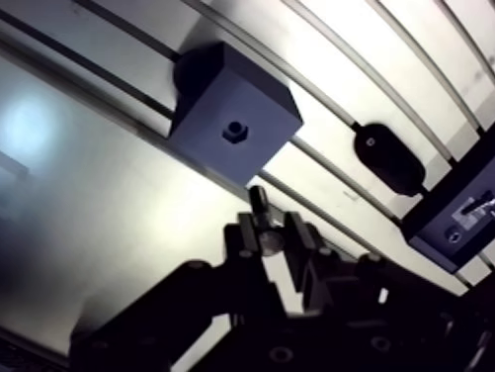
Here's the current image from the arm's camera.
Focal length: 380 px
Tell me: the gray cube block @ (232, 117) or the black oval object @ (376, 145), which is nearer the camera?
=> gray cube block
